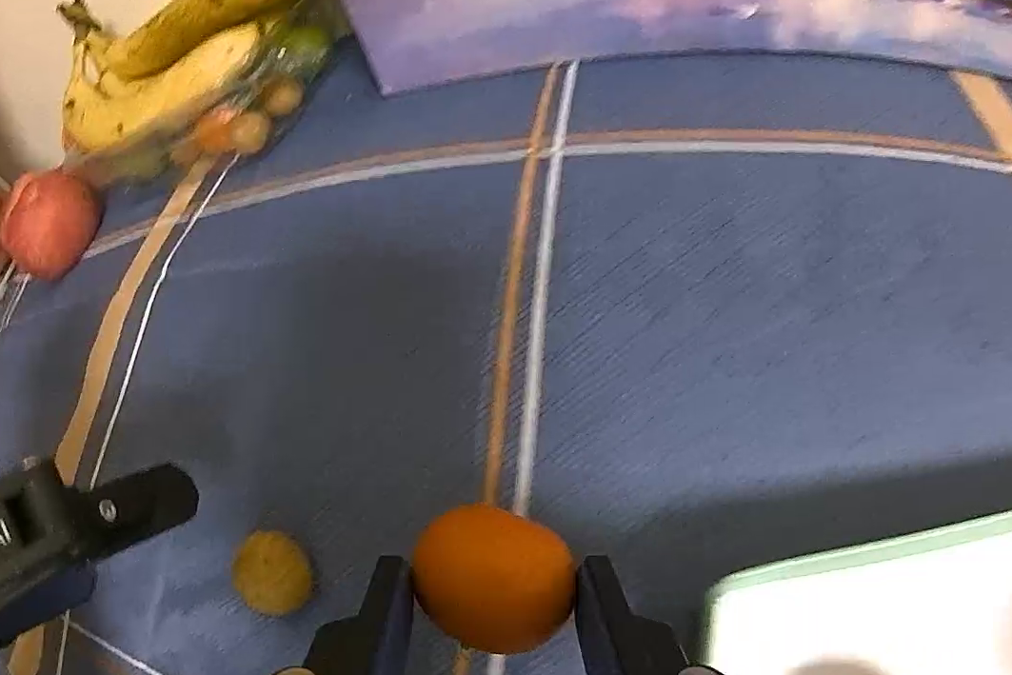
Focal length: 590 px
the orange @ <492, 574> breadth (cm) = 3.4
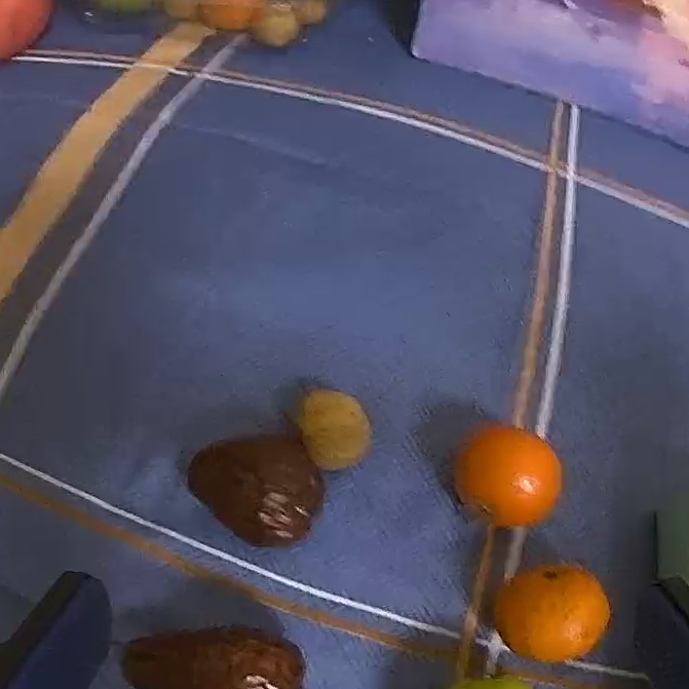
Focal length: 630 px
the small tan fruit @ <336, 431> breadth (cm) = 2.2
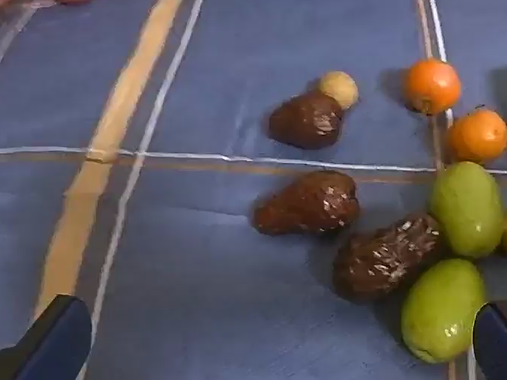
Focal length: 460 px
the dark brown wrinkled fruit @ <322, 199> breadth (cm) = 3.1
